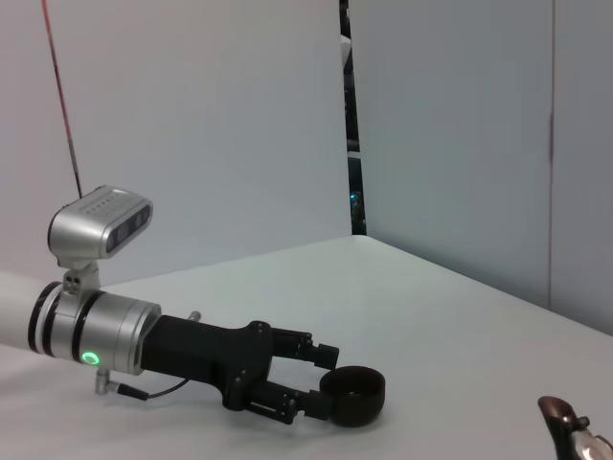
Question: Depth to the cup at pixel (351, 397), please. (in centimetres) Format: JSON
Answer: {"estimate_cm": 42.7}

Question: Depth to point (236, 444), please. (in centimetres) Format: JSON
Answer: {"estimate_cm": 42.9}

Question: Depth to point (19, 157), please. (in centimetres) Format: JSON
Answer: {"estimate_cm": 72.7}

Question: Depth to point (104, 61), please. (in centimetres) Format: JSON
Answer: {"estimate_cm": 74.0}

